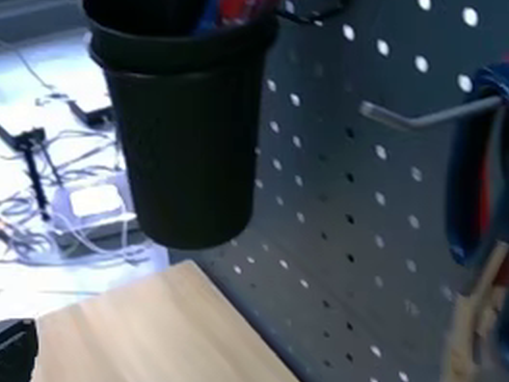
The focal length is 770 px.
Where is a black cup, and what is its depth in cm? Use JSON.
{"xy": [187, 89], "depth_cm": 29.5}
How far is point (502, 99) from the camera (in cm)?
20.1
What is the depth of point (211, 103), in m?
0.300
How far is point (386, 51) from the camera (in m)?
0.304
